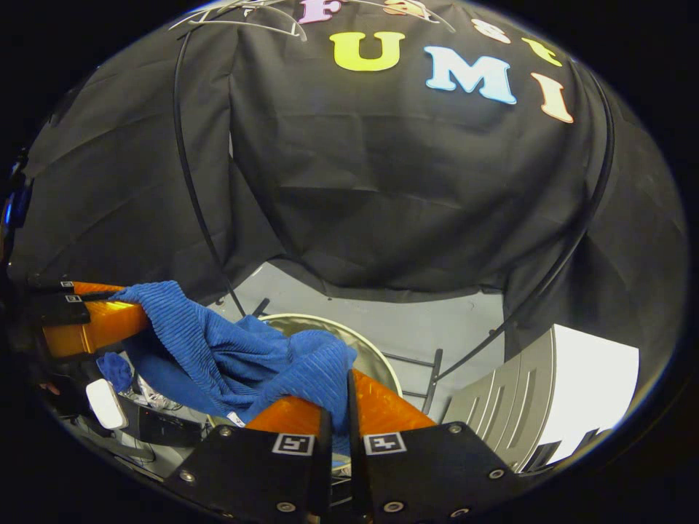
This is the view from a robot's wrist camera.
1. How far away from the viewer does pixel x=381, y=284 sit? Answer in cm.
Approx. 110.5 cm.
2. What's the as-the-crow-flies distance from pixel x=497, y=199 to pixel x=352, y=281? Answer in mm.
Approx. 768 mm.
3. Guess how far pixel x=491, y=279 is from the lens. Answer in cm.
Approx. 104.0 cm.
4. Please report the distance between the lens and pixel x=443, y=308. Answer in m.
Approx. 1.038 m.
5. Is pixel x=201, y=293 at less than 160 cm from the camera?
Yes.
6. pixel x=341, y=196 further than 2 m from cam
No.
